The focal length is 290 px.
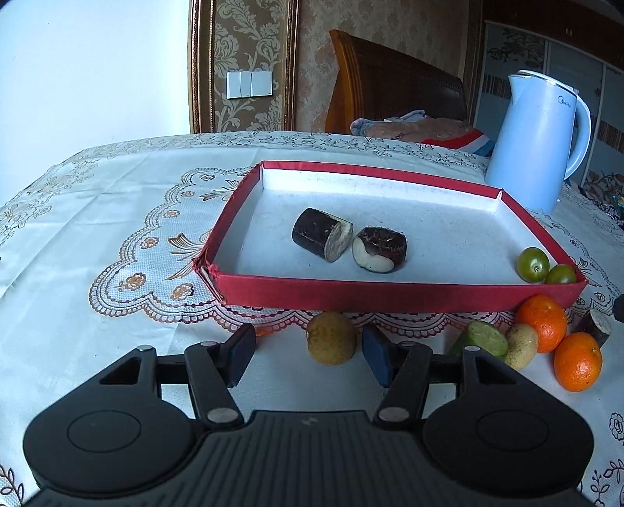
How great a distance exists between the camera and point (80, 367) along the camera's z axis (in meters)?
0.129

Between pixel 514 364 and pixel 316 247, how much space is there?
16.4 centimetres

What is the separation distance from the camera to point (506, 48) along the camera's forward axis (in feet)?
7.133

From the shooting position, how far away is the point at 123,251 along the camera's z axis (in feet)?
0.734

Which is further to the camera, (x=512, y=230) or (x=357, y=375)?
(x=512, y=230)

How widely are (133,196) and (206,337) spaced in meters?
0.252

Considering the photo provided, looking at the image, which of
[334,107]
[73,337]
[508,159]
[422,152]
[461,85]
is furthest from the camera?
[461,85]

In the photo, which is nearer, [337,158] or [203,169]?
[203,169]

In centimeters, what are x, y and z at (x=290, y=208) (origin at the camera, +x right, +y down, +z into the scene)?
(-1.9, -5.2, 29.5)

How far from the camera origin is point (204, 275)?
0.545 ft

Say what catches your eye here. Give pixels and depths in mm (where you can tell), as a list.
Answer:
- red tray (390, 298): 174 mm
- dark stub (597, 324)
- brown round fruit (332, 337): 149 mm
- small yellow fruit (523, 347): 141 mm
- pale blue kettle (538, 144): 332 mm

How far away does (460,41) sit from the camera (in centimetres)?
181.9

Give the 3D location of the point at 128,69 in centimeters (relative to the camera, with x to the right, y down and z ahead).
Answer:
(-50.8, -53.6, 57.4)

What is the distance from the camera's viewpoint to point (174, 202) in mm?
300

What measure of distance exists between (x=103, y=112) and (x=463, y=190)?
2.949ft

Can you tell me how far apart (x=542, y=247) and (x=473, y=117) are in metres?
3.510

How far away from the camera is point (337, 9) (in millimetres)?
922

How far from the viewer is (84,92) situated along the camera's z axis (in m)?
0.535
